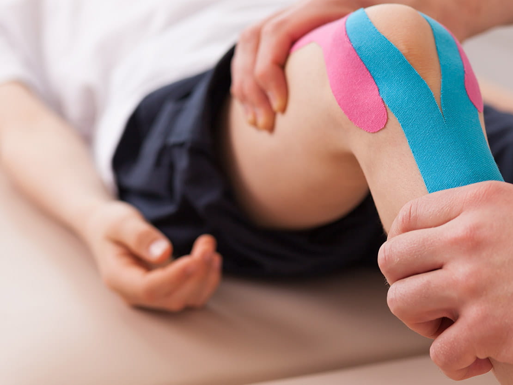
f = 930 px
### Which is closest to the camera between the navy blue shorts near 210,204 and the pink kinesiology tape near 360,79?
The pink kinesiology tape.

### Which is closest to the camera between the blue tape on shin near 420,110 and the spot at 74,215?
The blue tape on shin near 420,110.

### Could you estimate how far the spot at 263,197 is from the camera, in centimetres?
64.0cm.

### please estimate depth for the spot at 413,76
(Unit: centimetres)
53.0cm.

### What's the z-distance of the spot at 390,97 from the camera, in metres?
0.527m.

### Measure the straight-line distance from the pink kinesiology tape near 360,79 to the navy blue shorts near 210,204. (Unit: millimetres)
156mm.

